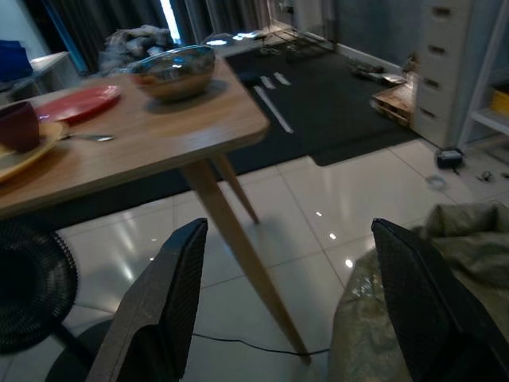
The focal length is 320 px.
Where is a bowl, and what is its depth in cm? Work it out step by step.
Position in the image: (176, 75)
Edges: (138, 86), (214, 63)
Size in the image = sqrt((214 - 138)^2 + (86 - 63)^2) = 79 px
Actual size ≈ 14.6 cm
Distance from the camera = focal length * actual size / size in the image = 320 * 14.6 / 79 = 59.1 cm
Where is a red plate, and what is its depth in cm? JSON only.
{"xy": [80, 103], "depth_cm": 73.0}
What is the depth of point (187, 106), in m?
0.578
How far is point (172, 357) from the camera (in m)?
0.069
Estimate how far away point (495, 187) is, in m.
1.237
